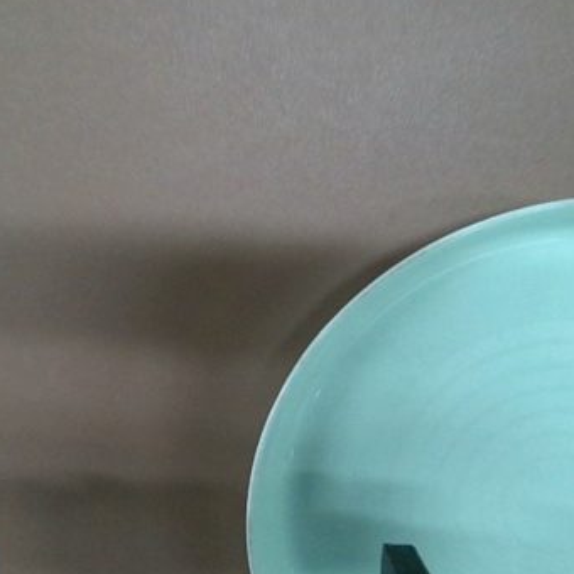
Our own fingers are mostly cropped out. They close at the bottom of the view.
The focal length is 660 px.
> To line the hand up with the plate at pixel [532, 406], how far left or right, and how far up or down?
I'd say 9.7 centimeters to the right and 3.2 centimeters up.
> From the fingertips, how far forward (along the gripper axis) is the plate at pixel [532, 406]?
2.8 centimeters ahead.
